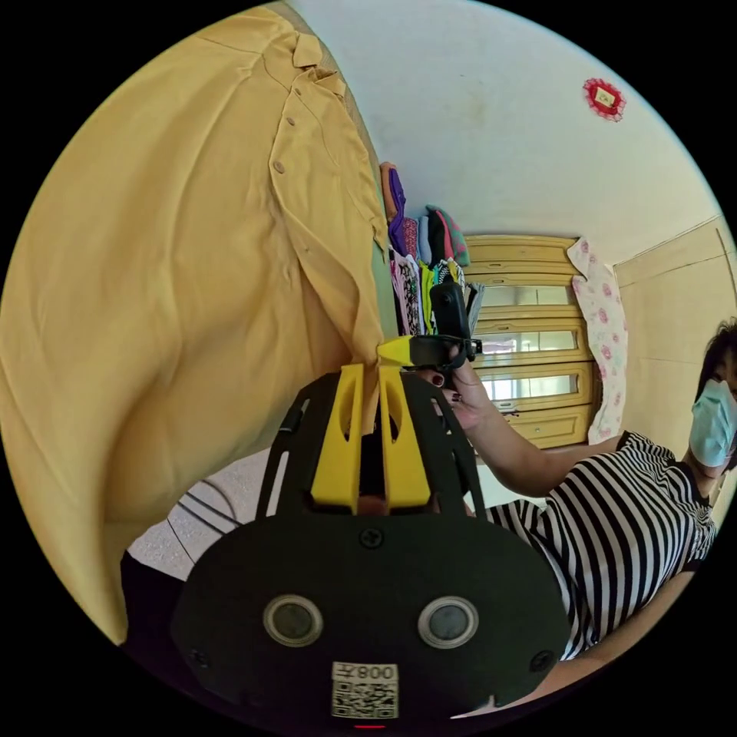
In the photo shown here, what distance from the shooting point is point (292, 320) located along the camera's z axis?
20.5cm

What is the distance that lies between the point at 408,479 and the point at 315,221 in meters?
0.333

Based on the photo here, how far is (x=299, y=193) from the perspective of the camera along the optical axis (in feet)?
0.693

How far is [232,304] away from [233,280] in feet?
0.064

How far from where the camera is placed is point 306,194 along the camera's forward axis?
0.231 m

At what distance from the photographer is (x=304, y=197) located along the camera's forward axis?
0.225 metres

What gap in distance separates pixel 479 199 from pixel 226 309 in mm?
1957

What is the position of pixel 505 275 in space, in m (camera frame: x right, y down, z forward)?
(1.291, -0.966, 1.718)

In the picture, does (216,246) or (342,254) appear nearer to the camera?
(216,246)

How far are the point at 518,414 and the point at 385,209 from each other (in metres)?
2.146

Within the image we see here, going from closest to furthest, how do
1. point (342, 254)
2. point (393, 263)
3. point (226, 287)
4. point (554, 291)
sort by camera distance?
point (226, 287) → point (342, 254) → point (393, 263) → point (554, 291)

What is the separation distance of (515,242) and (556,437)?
2113 millimetres

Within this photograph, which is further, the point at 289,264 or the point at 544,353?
the point at 544,353

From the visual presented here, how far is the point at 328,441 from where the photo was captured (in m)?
0.080

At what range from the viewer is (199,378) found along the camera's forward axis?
10.9 centimetres

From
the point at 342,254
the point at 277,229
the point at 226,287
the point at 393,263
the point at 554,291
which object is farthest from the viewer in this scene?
the point at 554,291

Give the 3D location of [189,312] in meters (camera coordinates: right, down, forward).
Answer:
(-0.109, -0.038, 0.098)

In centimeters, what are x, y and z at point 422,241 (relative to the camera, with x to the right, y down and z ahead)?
(37.7, -99.6, 139.3)

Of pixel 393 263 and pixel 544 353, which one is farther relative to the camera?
pixel 544 353

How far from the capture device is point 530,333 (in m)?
1.757

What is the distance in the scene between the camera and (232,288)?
133 millimetres

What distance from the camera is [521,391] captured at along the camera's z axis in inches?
73.62

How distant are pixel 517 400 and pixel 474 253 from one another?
4.987ft
